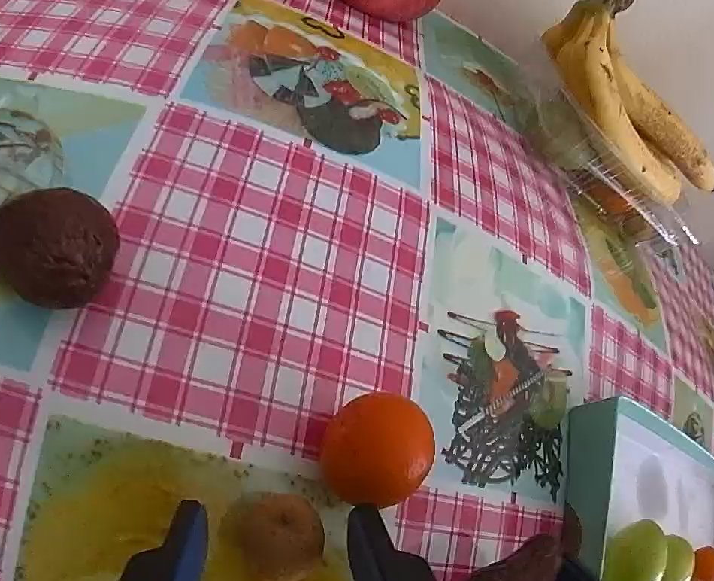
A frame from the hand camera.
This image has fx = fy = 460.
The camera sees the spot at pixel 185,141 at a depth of 165 millimetres.
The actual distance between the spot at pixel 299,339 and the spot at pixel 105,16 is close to 185 millimetres.
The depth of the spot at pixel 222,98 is 182 millimetres.
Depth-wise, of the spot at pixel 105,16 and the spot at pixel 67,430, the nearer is the spot at pixel 67,430.
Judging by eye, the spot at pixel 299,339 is 156 millimetres from the camera.
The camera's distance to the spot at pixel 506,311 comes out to 216 millimetres.
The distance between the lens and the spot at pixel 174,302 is 140 millimetres.
